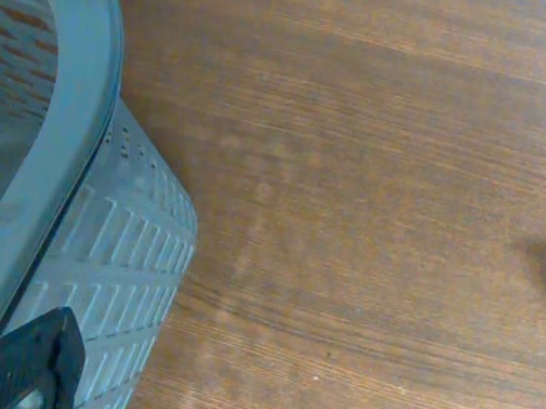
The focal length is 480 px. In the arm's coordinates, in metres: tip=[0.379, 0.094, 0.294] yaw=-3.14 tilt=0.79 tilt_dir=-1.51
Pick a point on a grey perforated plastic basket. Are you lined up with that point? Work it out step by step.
Grey perforated plastic basket: pixel (2, 157)
Going straight down, the gripper lands at: (343, 326)
Error right in the image ≈ -0.292 m
Error up in the image ≈ 0.133 m
Image right, in the arm's axes = (cos(yaw), sin(yaw)) = (cos(-3.14), sin(-3.14)) = (-1.000, -0.002)
Image up, in the arm's axes = (-sin(yaw), cos(yaw)) = (0.002, -1.000)
Move = error right * image right + error up * image up = -0.292 * (-1.000, -0.002) + 0.133 * (0.002, -1.000) = (0.292, -0.132) m
Target = tip + move = (0.379, 0.094) + (0.292, -0.132) = (0.671, -0.038) m
Length of the move = sqrt(0.292^2 + (-0.132)^2) = 0.320 m
Lined up (within 0.02 m)? 0.320 >= 0.02, so no
